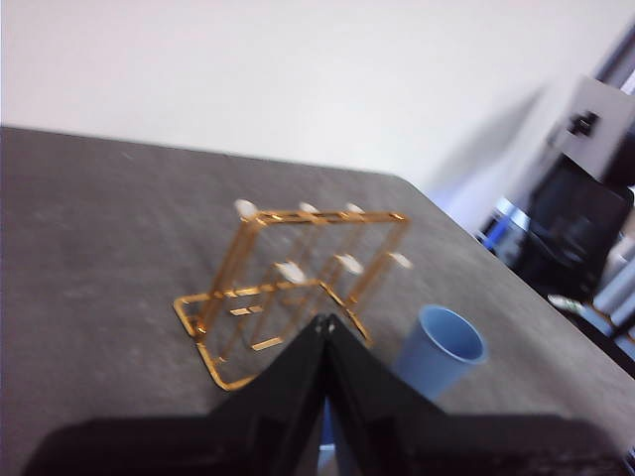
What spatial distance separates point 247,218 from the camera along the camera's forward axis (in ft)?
1.377

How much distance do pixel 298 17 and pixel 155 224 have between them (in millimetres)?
440

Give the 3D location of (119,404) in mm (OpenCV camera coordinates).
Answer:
(-176, 143, 389)

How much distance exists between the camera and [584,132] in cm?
133.3

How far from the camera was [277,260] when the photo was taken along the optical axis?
66.0 centimetres

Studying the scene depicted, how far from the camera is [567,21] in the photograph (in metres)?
1.225

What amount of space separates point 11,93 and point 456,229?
893 millimetres

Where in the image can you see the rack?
[289,288]

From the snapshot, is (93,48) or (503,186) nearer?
(93,48)

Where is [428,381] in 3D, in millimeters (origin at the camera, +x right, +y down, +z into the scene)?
(115, 159, 502)

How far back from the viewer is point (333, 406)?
0.354ft

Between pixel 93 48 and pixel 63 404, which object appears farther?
pixel 93 48

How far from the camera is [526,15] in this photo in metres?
1.111

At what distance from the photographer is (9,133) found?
62.5 centimetres

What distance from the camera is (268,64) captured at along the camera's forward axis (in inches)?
31.85

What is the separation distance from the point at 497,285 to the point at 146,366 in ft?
2.355

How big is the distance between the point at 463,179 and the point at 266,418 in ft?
5.019
